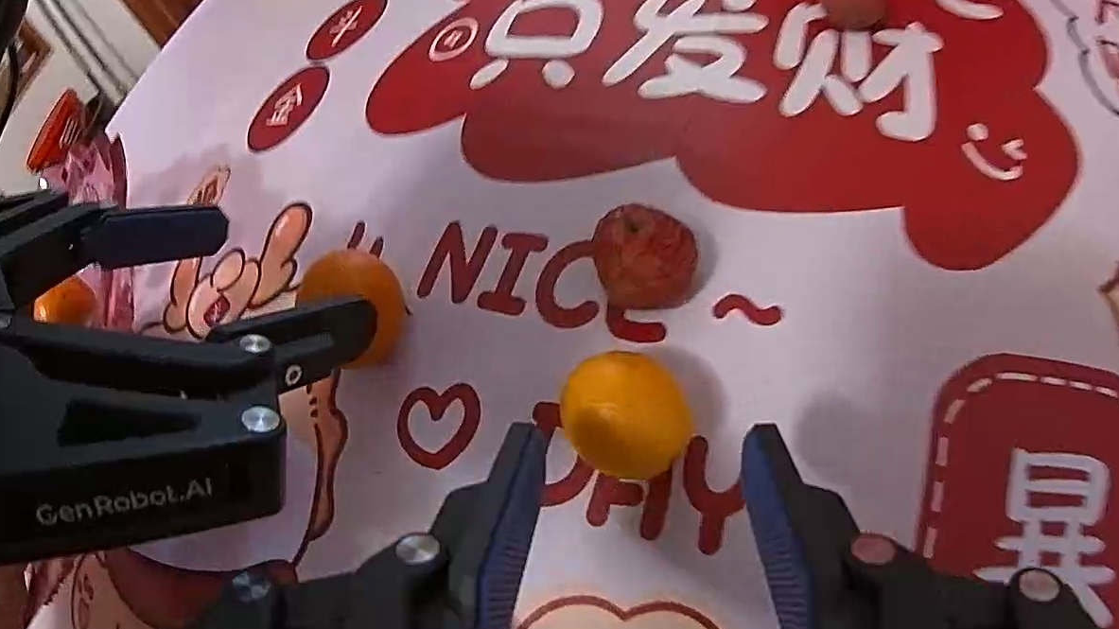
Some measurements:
Q1. Quick check: width of the yellow-orange mandarin? I need it in inches. Format: JSON
A1. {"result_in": 1.3}

Q2. What depth does the camera see the yellow-orange mandarin at? I need it in inches. Format: JSON
A2. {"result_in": 5.6}

